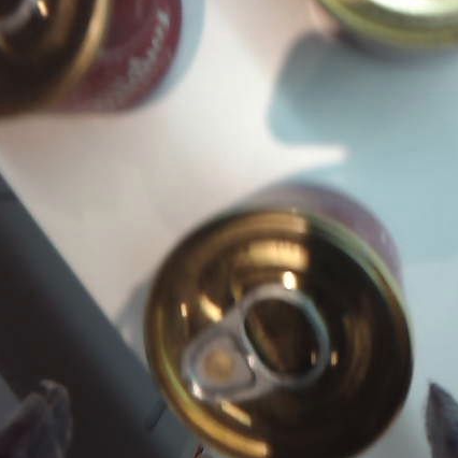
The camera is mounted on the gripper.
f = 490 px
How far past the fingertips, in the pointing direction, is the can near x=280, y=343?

~6 millimeters.

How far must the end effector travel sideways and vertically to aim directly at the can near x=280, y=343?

6 millimeters right, 7 millimeters up.

